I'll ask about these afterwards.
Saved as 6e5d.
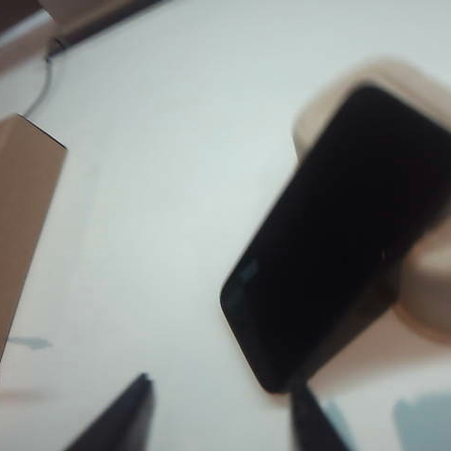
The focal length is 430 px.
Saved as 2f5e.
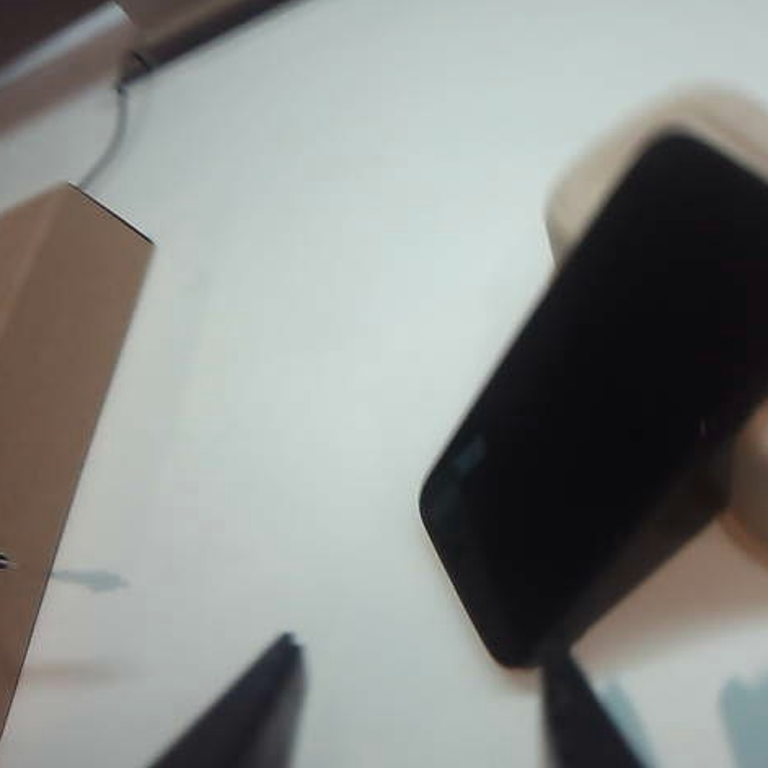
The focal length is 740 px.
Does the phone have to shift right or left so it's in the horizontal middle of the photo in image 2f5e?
Left
